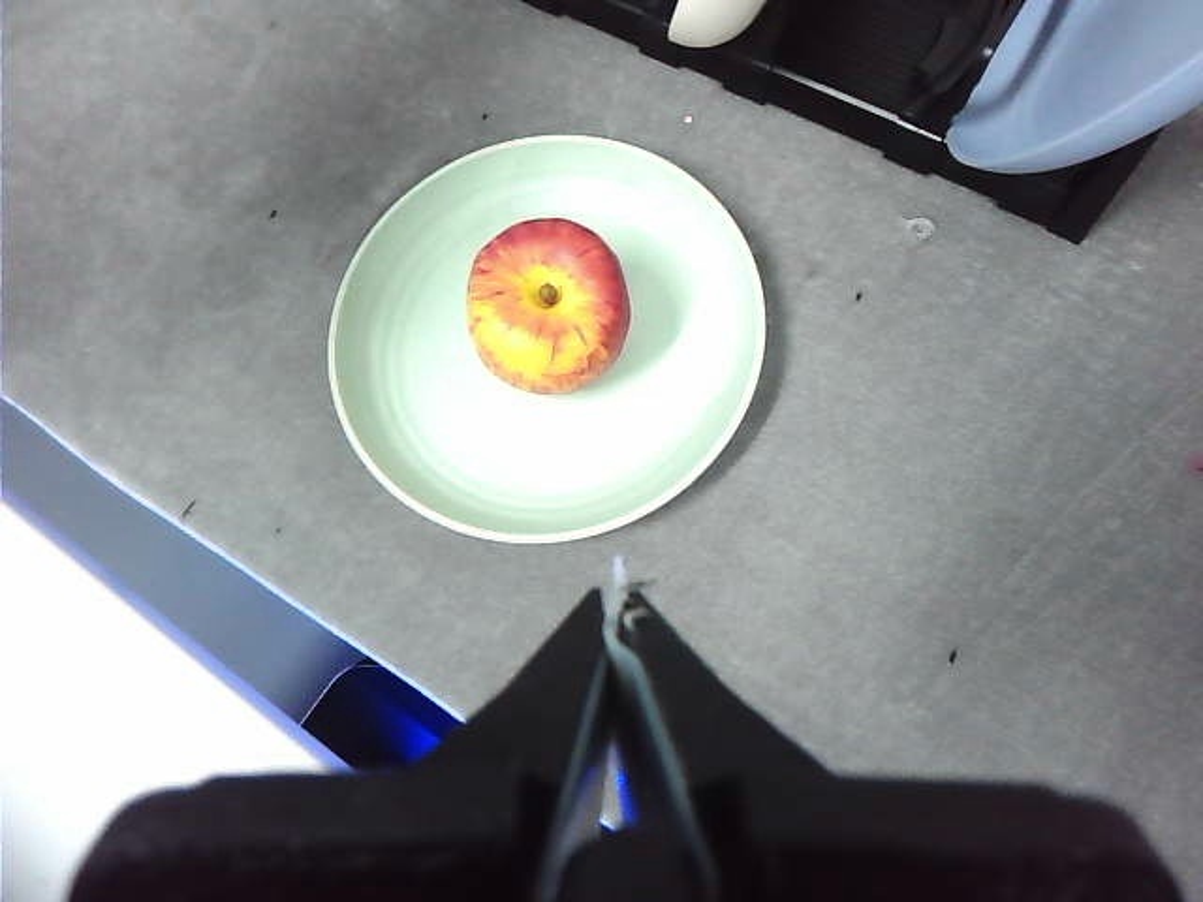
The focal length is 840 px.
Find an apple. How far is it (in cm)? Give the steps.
Position in the image: (549, 305)
Opposite edges: (548, 218), (548, 391)
Span in the image = 391 - 218 = 173 px
True span ≈ 7.2 cm
Depth = focal length * true span / span in the image = 840 * 7.2 / 173 = 35.0 cm
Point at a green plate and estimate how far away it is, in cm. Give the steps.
Position in the image: (499, 461)
Opposite edges: (329, 339), (764, 339)
Span in the image = 764 - 329 = 435 px
True span ≈ 20.0 cm
Depth = focal length * true span / span in the image = 840 * 20.0 / 435 = 38.6 cm
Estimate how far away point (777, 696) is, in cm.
35.1
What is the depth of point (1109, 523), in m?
0.355
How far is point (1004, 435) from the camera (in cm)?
37.1
